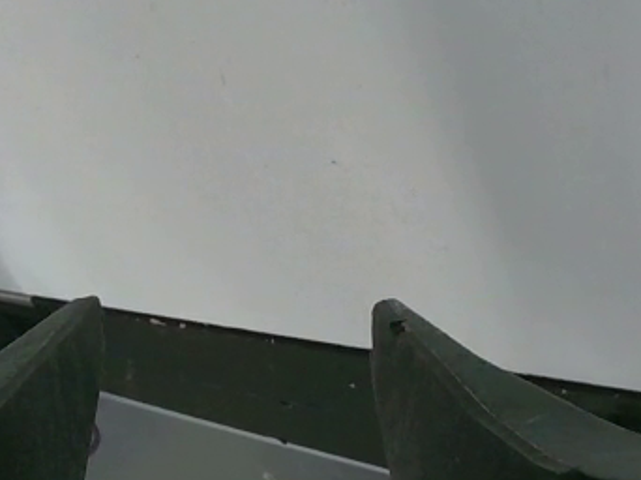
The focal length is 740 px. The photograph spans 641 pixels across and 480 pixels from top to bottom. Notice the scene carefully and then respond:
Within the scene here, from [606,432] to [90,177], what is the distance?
15.54 inches

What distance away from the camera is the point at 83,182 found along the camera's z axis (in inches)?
17.44

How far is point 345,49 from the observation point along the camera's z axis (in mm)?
292

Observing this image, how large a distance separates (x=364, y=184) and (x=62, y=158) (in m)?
0.202

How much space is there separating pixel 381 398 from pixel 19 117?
35.8cm

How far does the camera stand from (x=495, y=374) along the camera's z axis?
10.6cm

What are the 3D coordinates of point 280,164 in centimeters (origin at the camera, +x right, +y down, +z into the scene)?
(-2.0, -3.7, 35.6)

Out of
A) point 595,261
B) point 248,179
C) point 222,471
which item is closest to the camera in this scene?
point 595,261

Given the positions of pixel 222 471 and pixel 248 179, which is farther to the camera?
pixel 222 471

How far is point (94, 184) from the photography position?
1.442 ft

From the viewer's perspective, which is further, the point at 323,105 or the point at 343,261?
the point at 343,261

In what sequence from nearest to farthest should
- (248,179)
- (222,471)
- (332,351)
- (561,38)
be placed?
(561,38), (248,179), (332,351), (222,471)

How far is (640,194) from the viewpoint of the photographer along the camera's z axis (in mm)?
283

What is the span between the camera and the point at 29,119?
42.1cm

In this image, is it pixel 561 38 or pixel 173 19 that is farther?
pixel 173 19

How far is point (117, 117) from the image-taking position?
384 millimetres

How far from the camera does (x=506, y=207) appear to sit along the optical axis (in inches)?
12.37

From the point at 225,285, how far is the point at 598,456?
0.388 metres

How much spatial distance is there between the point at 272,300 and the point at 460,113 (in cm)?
19.3

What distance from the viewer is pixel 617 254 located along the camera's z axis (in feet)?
1.009

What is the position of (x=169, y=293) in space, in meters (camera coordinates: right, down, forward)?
(-0.103, 0.036, 0.491)

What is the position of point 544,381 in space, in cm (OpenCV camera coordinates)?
(11.2, 7.1, 38.4)

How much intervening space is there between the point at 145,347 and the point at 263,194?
0.241m
